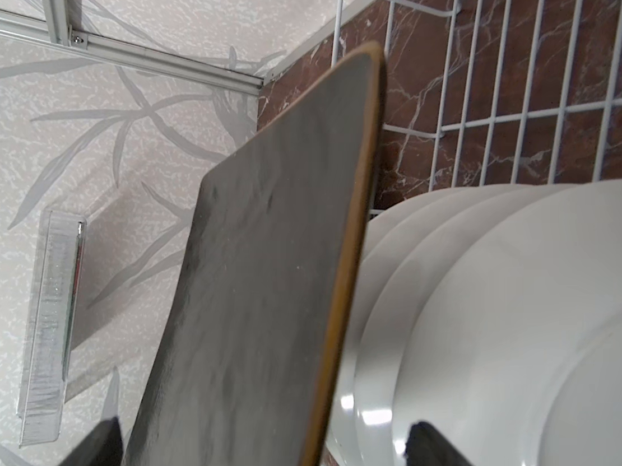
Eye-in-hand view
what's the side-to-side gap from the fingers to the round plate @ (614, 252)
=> 13.6cm to the right.
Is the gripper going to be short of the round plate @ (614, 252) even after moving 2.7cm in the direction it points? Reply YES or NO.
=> YES.
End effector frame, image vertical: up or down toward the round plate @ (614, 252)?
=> Up.
